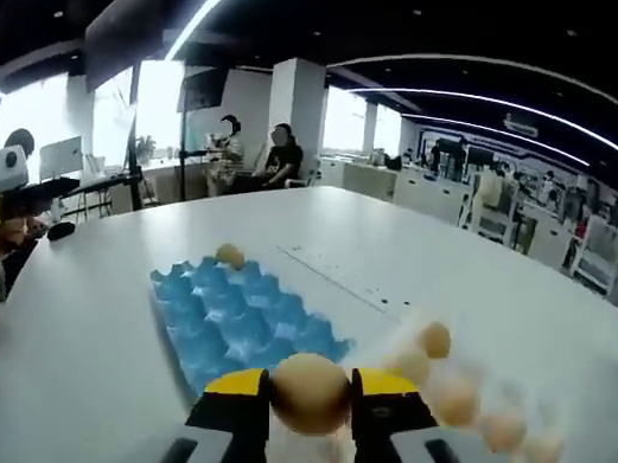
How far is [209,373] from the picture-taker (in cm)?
16.0

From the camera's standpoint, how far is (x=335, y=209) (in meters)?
0.762

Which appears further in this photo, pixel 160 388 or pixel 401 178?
pixel 401 178

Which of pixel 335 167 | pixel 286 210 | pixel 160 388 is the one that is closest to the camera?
pixel 160 388

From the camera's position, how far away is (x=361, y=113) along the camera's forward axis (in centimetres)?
574.3

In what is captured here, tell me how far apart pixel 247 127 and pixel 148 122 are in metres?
1.898

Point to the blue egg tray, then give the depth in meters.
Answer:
(239, 328), 0.209 meters

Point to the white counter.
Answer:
(82, 352)

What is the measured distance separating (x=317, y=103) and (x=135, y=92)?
405.5cm

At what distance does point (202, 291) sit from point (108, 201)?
4147mm

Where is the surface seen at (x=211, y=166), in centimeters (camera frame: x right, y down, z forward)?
(-91.0, -62.9, 218.0)

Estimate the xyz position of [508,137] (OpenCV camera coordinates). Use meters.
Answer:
(4.648, -2.360, 4.201)

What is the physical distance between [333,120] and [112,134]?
528.8cm

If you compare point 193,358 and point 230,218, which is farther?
point 230,218

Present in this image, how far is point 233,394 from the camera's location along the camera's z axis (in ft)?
0.257

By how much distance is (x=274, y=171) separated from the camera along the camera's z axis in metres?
2.357

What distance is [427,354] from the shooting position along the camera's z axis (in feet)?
0.590

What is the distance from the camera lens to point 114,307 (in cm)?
24.6

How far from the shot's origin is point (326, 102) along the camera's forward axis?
5.094 m
